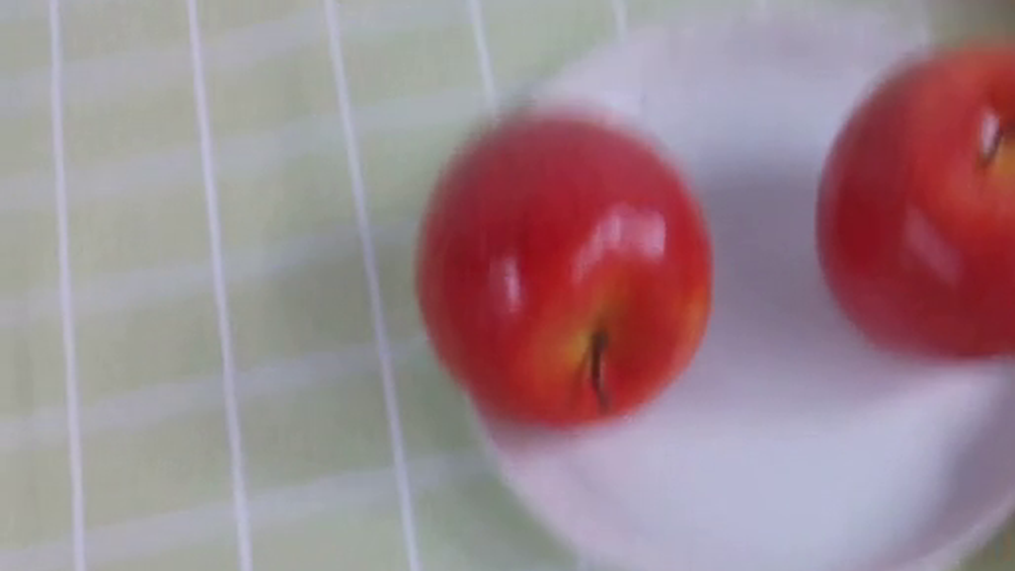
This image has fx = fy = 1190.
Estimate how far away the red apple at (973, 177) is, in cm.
29.9
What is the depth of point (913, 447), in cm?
34.9
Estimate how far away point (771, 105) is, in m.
0.387
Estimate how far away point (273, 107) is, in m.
0.402
